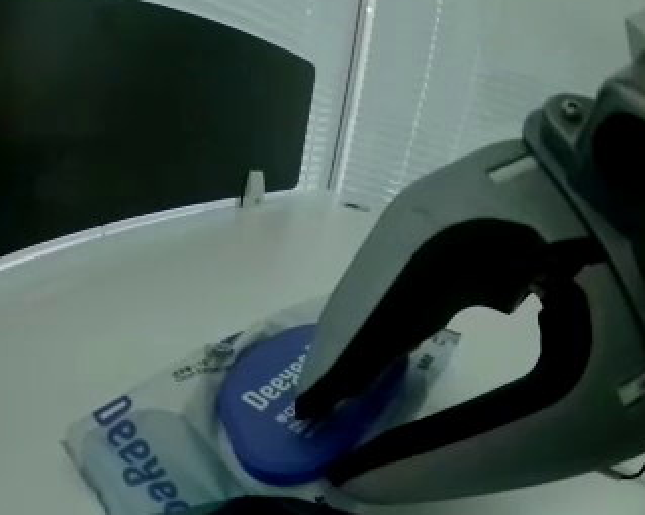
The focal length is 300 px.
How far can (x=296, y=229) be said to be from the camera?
0.42 meters

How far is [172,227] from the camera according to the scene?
339 millimetres

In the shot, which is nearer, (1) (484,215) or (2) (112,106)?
(1) (484,215)

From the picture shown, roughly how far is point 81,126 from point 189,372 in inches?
10.24

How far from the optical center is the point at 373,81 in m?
0.72

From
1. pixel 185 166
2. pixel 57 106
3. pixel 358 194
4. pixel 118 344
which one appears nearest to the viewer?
pixel 118 344

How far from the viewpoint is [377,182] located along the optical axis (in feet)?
2.59

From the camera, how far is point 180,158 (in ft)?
1.15

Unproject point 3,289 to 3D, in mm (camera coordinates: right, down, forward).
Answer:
(-252, 6, 165)

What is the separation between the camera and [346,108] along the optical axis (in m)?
0.74

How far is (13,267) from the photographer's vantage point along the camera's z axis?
0.20m

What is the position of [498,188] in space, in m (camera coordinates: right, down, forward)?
(0.051, -0.022, 0.091)

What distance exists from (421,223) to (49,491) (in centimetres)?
16.5

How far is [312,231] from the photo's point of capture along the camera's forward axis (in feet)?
1.40

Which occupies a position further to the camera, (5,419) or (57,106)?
(57,106)

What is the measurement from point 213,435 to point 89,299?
0.15 meters

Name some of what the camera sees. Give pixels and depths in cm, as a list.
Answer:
- wet wipes pack [136, 463]: 8.2 cm

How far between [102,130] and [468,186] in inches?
12.15
